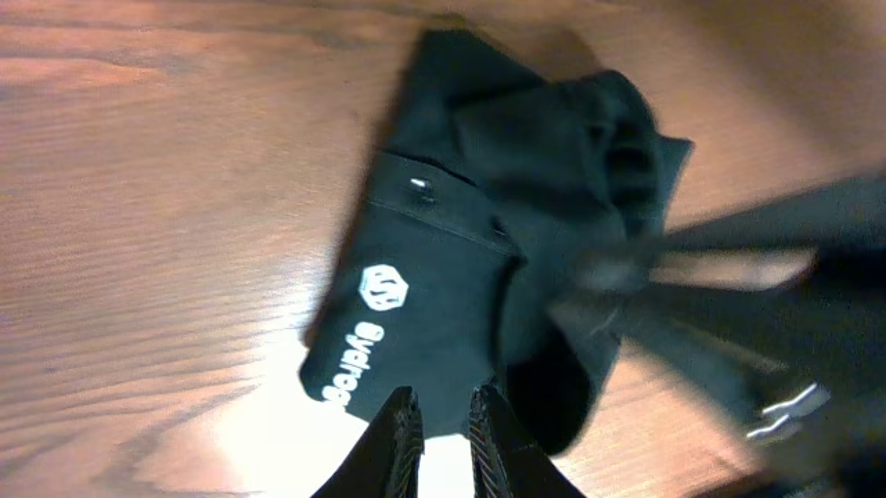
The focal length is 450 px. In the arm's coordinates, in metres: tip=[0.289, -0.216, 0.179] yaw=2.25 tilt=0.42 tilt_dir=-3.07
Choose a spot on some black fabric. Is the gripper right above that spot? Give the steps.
Black fabric: pixel (528, 165)
Spot straight below the gripper: (375, 281)
Gap right in the picture ~ 0.078 m
Gap up in the picture ~ 0.062 m
Picture right, in the arm's axes = (cos(yaw), sin(yaw)) = (cos(2.25), sin(2.25)) = (-0.628, 0.778)
Picture up, in the arm's axes = (-sin(yaw), cos(yaw)) = (-0.778, -0.628)
Move = gap right * picture right + gap up * picture up = 0.078 * (-0.628, 0.778) + 0.062 * (-0.778, -0.628) = (-0.097, 0.022) m
Goal = tip + move = (0.289, -0.216) + (-0.097, 0.022) = (0.192, -0.194) m
Length of the move = sqrt((-0.097)**2 + 0.022**2) = 0.099 m
Lined up (within 0.02 m)? 0.099 >= 0.02, so no
